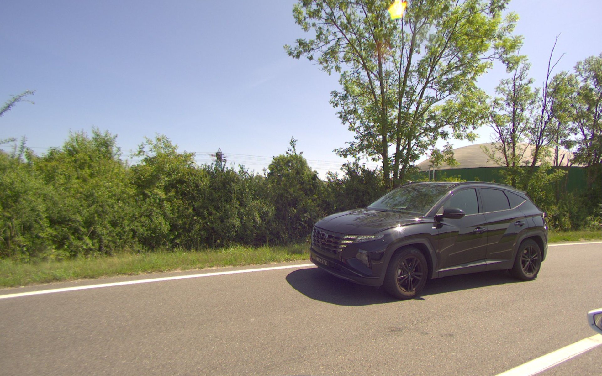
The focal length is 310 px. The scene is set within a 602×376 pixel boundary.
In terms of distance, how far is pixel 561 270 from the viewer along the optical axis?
19.1 feet

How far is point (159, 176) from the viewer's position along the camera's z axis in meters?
8.03

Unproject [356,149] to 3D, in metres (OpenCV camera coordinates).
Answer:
(1.93, -1.42, 11.12)

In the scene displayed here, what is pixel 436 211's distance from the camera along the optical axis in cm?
454

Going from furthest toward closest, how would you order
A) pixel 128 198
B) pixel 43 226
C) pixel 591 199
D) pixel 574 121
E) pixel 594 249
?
pixel 574 121 → pixel 591 199 → pixel 594 249 → pixel 128 198 → pixel 43 226

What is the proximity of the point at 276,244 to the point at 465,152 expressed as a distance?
3287 cm

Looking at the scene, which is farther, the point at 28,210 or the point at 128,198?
the point at 128,198

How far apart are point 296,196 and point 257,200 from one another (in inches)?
47.7

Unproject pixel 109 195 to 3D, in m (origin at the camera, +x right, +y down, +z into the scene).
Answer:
(-4.54, 0.11, 7.25)

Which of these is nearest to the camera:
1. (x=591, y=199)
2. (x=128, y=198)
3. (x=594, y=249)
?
(x=128, y=198)

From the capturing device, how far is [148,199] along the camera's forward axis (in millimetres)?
7723

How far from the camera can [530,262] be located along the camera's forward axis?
212 inches

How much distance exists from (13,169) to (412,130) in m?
10.3

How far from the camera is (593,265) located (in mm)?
6306

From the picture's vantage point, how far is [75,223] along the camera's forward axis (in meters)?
6.49

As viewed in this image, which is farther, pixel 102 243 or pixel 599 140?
pixel 599 140

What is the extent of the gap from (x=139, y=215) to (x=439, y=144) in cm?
1032

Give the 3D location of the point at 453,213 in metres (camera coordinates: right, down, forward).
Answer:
(2.12, 0.32, 4.36)

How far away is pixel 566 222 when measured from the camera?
43.2 feet

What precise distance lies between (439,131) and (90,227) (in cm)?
1055

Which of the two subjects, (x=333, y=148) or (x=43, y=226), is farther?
(x=333, y=148)

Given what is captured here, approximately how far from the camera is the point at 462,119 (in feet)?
34.6

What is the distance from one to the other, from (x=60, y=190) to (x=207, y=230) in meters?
3.32
